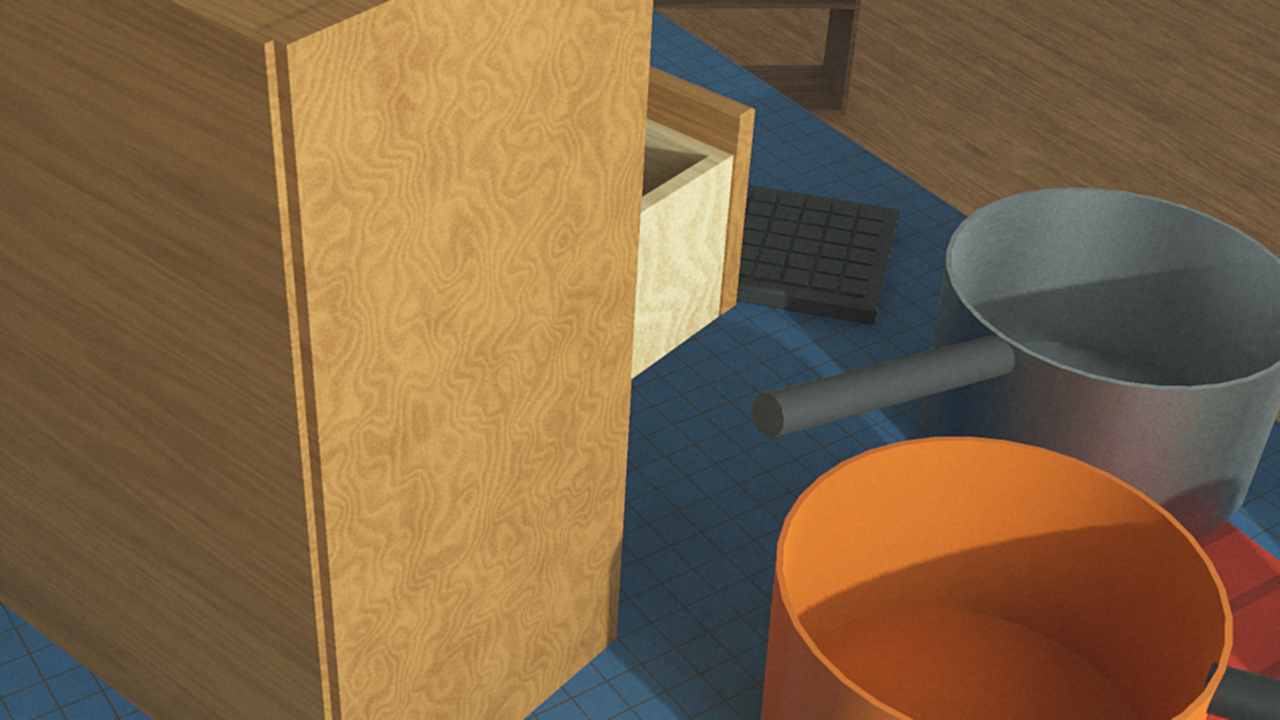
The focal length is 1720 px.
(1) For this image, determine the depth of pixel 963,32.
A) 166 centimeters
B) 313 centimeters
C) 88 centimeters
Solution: B
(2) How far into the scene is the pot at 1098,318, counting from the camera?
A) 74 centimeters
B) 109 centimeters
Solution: B
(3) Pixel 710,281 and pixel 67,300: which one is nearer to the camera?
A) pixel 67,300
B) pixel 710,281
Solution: A
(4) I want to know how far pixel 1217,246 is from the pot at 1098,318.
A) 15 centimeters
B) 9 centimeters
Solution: B
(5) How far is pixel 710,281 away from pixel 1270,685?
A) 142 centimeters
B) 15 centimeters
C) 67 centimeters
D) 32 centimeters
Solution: D
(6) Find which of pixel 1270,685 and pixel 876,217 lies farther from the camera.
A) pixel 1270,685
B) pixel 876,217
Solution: B
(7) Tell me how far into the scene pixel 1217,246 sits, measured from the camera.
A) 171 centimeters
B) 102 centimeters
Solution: B
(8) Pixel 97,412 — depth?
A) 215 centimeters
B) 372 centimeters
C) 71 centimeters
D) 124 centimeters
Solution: C
